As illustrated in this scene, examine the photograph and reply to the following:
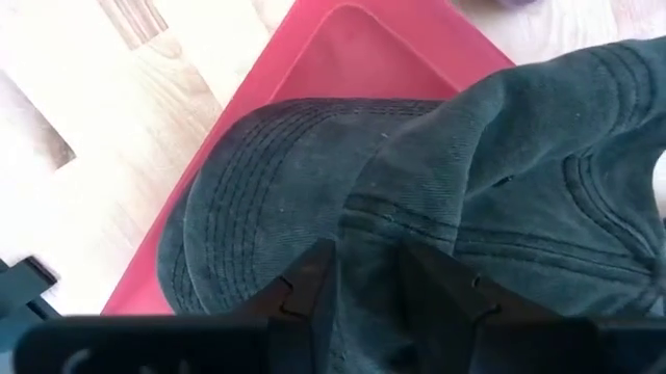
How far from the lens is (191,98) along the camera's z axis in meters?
0.21

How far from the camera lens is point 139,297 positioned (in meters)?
0.25

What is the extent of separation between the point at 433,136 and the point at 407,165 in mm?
12

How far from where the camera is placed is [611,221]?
115 mm

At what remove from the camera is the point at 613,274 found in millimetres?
111

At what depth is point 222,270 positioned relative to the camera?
0.443ft

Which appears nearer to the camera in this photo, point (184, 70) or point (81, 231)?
point (184, 70)

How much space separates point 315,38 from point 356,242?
0.15 m

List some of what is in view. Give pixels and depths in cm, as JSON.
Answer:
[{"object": "dark grey hat", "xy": [416, 177], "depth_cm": 9.6}, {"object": "red bin", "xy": [343, 43], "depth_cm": 20.5}]

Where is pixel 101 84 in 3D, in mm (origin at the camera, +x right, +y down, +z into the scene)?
(-141, -63, 202)

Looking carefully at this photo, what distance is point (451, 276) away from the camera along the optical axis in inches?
2.97

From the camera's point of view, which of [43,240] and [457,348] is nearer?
[457,348]

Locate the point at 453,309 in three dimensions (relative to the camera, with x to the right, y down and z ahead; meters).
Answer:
(0.023, 0.024, 0.068)

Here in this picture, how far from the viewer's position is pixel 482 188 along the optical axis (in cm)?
10.7

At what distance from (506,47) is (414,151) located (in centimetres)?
16.3

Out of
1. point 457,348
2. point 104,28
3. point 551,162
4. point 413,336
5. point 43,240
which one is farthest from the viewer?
point 43,240

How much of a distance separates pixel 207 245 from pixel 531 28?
226 millimetres

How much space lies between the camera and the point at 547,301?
0.11 m
